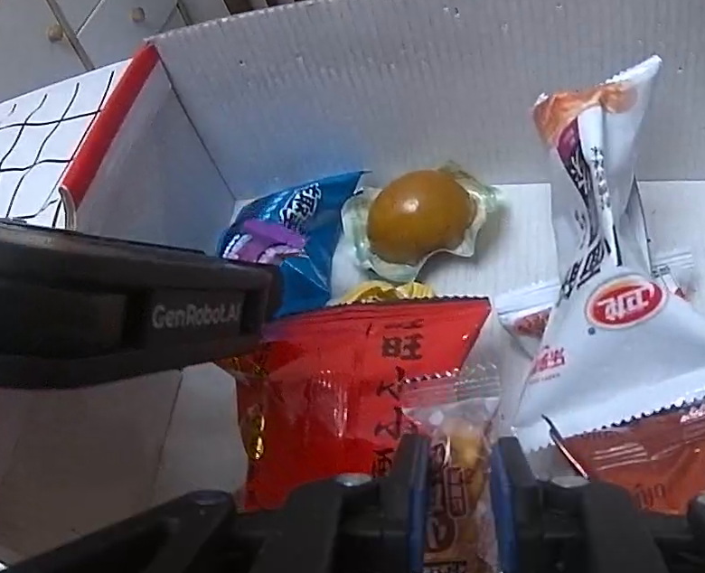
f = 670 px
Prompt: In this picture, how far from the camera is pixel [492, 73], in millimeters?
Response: About 252 millimeters.

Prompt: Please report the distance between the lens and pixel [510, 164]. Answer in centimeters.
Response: About 28.8 centimeters.

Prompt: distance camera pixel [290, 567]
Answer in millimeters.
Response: About 73 millimeters.

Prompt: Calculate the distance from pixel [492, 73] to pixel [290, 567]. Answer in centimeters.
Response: About 22.2 centimeters.

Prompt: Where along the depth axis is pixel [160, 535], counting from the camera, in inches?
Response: About 3.3 inches.

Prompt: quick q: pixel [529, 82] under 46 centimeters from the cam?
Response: Yes.

